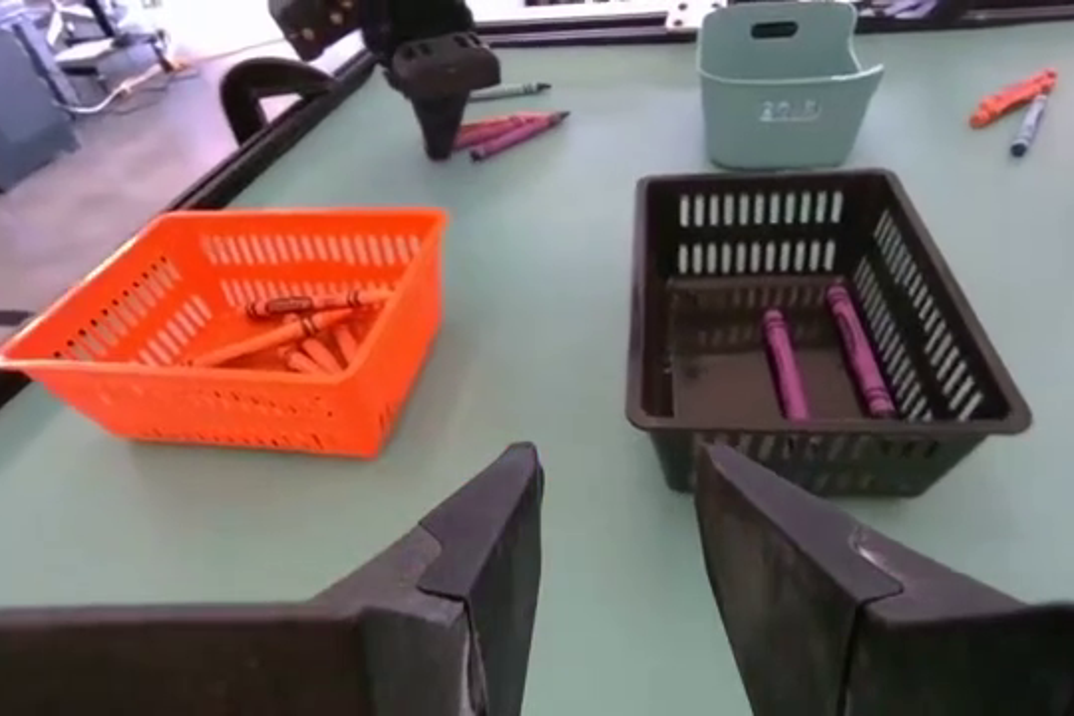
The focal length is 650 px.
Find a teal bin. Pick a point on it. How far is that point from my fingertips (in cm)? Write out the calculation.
Where the fingertips would meet: at (618, 477), depth ≈ 11.0 cm
Teal bin: at (816, 92), depth ≈ 36.0 cm
Ahead = object depth − fingertip depth = 36.0 − 11.0 = 25.0 cm
Right of the fingertips ≈ 13.5 cm
Down from the fingertips ≈ -17.2 cm
Distance = √(ahead² + right² + down²) = √(25.0² + 13.5² + (-17.2)²) = 33.2 cm
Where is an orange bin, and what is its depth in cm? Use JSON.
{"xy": [152, 311], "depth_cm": 30.6}
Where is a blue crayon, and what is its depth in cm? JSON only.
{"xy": [1033, 120], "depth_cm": 40.5}
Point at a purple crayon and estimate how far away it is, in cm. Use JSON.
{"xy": [878, 398], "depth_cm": 24.8}
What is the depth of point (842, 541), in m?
0.070
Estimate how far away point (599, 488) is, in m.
0.241
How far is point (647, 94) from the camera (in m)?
0.511
